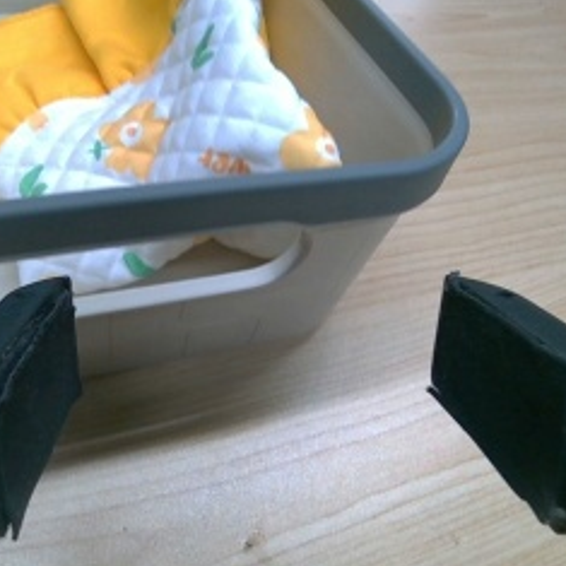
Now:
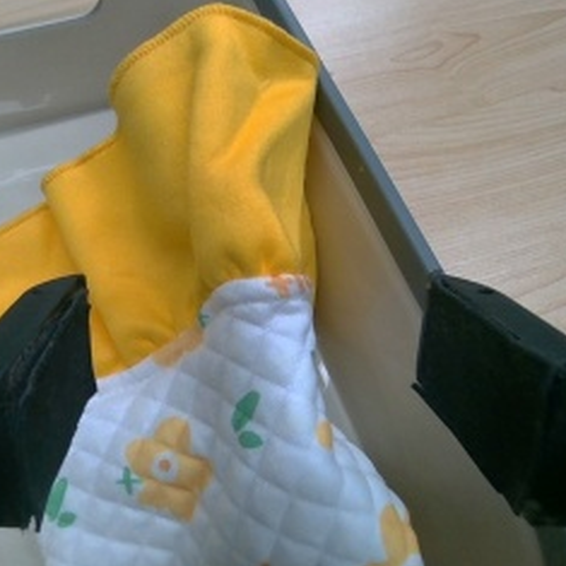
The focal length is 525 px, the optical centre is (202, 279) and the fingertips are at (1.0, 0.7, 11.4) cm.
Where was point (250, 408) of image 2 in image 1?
[206, 40]
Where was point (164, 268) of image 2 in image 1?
[148, 23]
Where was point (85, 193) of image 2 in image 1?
out of view
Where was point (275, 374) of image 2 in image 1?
[226, 9]
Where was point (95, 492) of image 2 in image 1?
[67, 167]
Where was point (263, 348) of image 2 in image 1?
out of view
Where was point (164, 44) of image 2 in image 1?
out of view
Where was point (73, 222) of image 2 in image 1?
[78, 2]
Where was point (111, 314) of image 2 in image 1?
[101, 55]
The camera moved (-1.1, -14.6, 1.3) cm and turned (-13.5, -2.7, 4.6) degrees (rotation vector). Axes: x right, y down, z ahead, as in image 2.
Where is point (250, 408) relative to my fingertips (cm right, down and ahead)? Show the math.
Match in image 1: (206, 40)
Lens distortion: small
Without the rotation = (206, 40) rotated by (13.5, 2.7, -4.6) degrees = (206, -131)
Disparity in y = -131 - 408 = -539 px
Pixels from centre = -131 - 279 = -410 px
Depth = (focal length * move down - pixels from centre * move ahead) / disparity = (525 * (-14.6) - (-410) * 1.3) / (-539) = (-7665 - (-533)) / (-539) = -7132 / (-539) = 13.2 cm
Right of the camera = (x - centre x) * depth / focal length = (250 - 202) * 13.2 / 525 = 1.2 cm
Down from the camera = (y - centre y) * depth / focal length = (408 - 279) * 13.2 / 525 = 3.2 cm
From the fingertips = (right, down, depth) - fingertips = (1.2, 3.2, 13.2) - (1.0, 0.7, 11.4) = (0.2, 2.5, 1.8) cm
Between the fingers? no
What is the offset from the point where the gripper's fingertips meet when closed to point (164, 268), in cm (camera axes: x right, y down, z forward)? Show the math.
Match in image 1: (148, 23)
Lens distortion: small
Without the rotation = (148, 23) rotated by (13.5, 2.7, -4.6) degrees = (137, -146)
Disparity in y = -146 - 268 = -414 px
Pixels from centre = -146 - 279 = -425 px
Depth = (focal length * move down - pixels from centre * move ahead) / disparity = (525 * (-14.6) - (-425) * 1.3) / (-414) = (-7665 - (-552.5)) / (-414) = -7112.5 / (-414) = 17.2 cm
Right of the camera = (x - centre x) * depth / focal length = (164 - 202) * 17.2 / 525 = -1.2 cm
Down from the camera = (y - centre y) * depth / focal length = (268 - 279) * 17.2 / 525 = -0.4 cm
From the fingertips = (right, down, depth) - fingertips = (-1.2, -0.4, 17.2) - (1.0, 0.7, 11.4) = (-2.2, -1.1, 5.8) cm
Between the fingers? no
